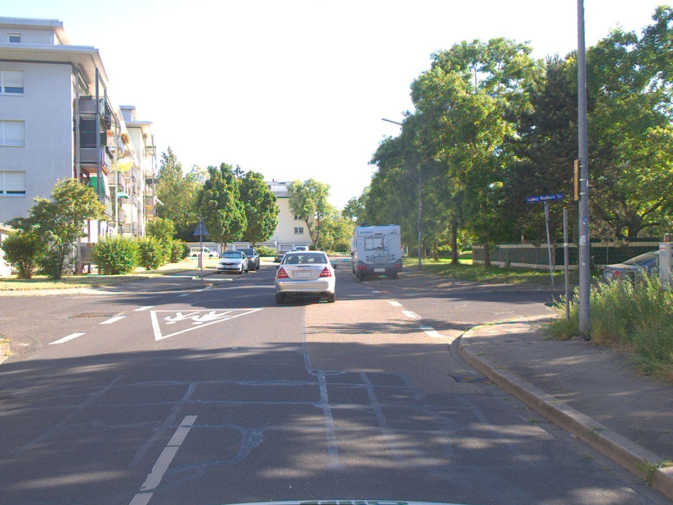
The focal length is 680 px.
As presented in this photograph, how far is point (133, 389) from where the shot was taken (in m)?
7.81

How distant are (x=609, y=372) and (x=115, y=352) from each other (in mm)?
7327

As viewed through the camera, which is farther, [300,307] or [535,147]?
[535,147]

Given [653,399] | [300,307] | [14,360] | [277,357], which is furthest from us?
[300,307]

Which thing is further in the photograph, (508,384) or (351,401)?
(508,384)

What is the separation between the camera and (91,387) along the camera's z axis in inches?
317

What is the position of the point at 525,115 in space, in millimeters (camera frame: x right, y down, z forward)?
(7925, -5463, 28678)

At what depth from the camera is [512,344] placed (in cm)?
1059

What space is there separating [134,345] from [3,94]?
32.9 meters

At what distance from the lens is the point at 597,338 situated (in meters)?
10.1

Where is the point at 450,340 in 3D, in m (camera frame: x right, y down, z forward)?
(2.00, 1.47, 12.00)

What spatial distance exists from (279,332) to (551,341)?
478cm

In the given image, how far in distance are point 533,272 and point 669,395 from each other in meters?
23.5

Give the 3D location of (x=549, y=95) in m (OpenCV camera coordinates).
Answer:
(8.73, -6.15, 28.10)

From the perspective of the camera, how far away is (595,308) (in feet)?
39.5

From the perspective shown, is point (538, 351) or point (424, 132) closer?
point (538, 351)

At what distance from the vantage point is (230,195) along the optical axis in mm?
72345

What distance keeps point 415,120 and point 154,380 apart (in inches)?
1066

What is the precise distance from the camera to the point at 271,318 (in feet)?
50.0

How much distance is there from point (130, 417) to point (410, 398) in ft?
9.71

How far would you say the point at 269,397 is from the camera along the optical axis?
727cm

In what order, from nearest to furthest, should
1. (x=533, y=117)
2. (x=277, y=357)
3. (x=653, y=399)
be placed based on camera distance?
(x=653, y=399)
(x=277, y=357)
(x=533, y=117)

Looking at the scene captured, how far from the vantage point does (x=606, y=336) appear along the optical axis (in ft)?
33.6
